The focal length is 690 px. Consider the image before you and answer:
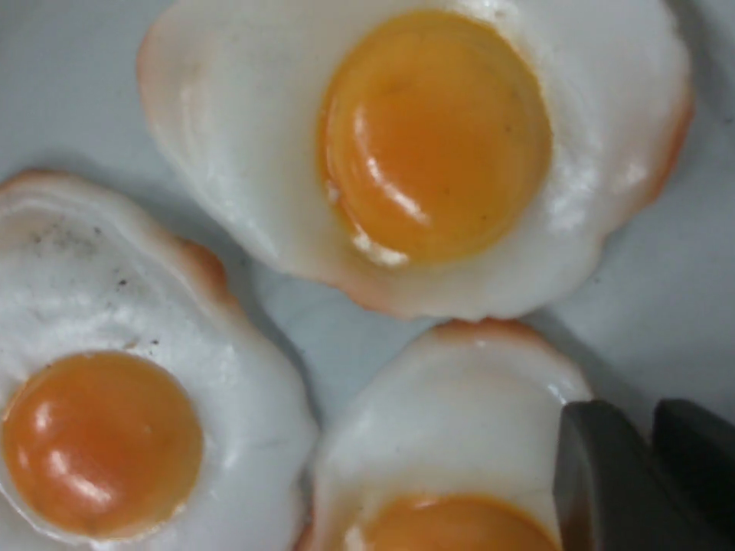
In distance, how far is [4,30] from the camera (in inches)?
4.42

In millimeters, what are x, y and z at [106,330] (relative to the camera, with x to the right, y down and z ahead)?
(-46, 10, 120)

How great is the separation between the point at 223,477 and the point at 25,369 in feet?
0.132

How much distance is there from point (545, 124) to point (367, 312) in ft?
0.141

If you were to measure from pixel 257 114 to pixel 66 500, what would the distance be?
0.077m

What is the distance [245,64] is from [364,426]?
0.065m

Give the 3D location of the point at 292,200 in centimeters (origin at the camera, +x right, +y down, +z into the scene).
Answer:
(-1.3, -1.3, 11.6)

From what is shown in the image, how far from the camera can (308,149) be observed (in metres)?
0.114

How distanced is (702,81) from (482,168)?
0.116ft

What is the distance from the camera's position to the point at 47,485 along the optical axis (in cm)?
12.4

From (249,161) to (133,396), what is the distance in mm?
45

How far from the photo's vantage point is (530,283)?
115mm

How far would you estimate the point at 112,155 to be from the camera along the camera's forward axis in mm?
118

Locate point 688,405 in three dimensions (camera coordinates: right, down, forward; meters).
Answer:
(0.052, 0.021, 0.113)

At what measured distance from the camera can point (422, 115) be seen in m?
0.108

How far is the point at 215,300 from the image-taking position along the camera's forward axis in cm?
11.9

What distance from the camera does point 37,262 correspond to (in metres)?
0.120

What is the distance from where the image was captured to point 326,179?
0.115m
